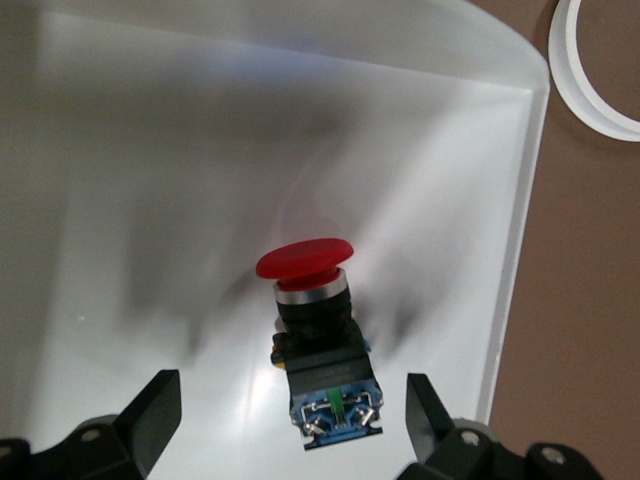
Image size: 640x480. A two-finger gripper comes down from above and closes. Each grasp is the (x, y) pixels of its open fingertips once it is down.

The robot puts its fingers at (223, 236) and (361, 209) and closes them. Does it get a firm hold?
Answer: No

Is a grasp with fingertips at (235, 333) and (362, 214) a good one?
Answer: Yes

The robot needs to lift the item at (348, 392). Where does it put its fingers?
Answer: [[250, 346], [382, 317]]

